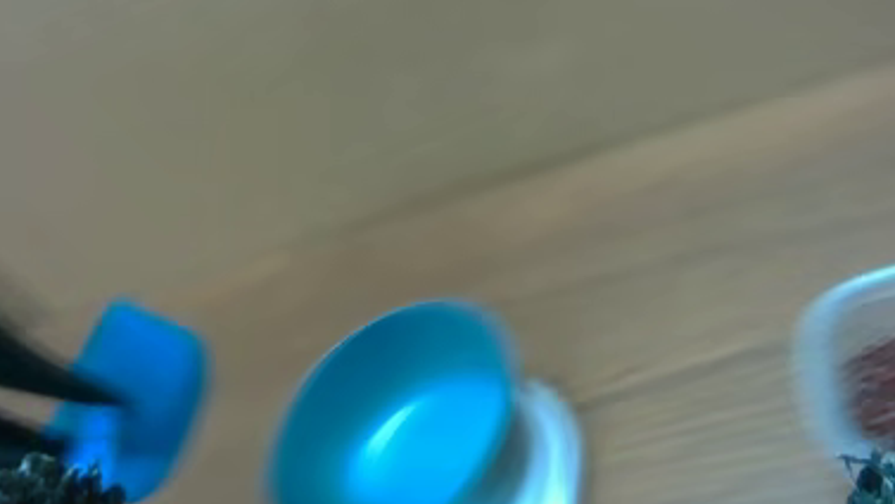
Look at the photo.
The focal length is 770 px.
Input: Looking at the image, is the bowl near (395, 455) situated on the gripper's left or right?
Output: left
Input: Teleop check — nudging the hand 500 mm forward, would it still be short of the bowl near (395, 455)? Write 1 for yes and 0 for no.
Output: 0
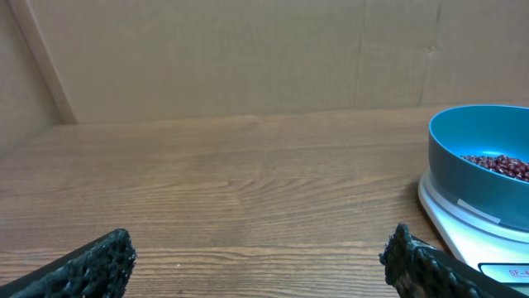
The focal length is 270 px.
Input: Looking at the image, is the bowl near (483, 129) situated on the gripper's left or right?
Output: right
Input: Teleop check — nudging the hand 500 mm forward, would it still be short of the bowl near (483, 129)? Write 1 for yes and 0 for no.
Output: 0
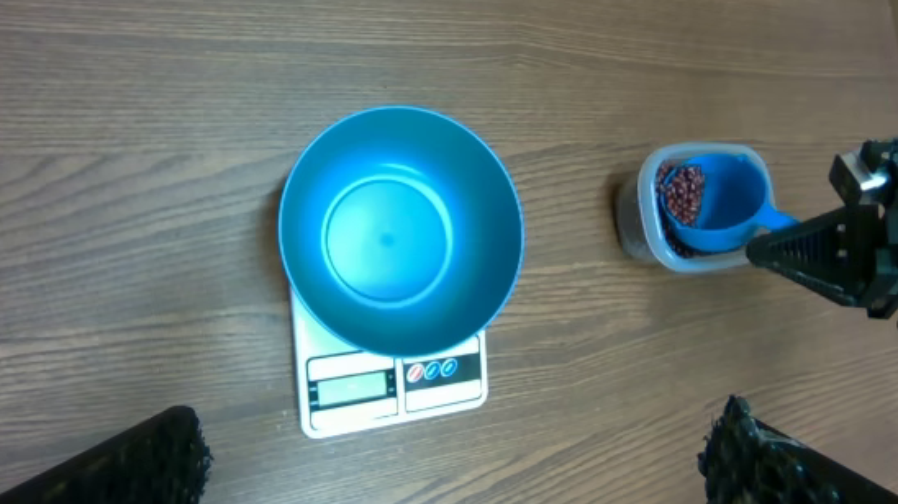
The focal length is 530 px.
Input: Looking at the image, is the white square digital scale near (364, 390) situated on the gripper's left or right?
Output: left
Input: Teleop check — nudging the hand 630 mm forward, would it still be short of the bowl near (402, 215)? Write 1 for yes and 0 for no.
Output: 0
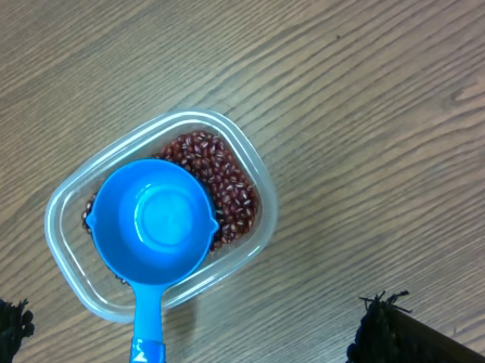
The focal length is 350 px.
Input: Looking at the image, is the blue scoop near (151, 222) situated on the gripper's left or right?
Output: left
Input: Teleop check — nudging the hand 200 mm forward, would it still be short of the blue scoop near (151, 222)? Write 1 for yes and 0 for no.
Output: 0
